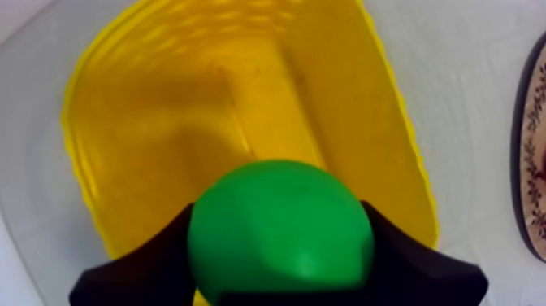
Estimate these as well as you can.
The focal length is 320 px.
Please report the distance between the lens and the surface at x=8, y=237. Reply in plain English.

Somewhere near 287 mm.

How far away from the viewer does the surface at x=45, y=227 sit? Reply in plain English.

Somewhere near 281 mm.

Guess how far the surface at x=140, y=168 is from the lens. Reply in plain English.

I'd estimate 218 mm.

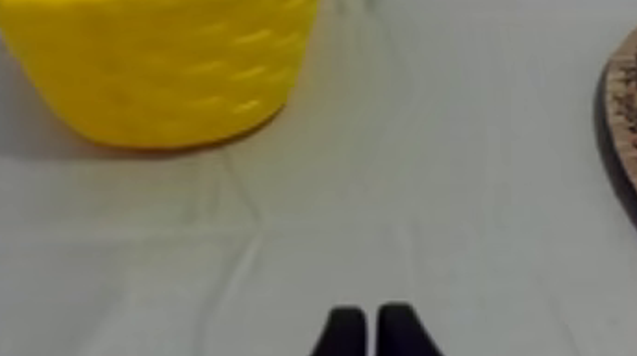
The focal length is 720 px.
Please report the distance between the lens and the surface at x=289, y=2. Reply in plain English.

Somewhere near 353 mm.

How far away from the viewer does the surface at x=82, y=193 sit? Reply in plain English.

Somewhere near 394 mm.

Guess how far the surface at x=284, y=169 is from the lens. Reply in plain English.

I'd estimate 401 mm.

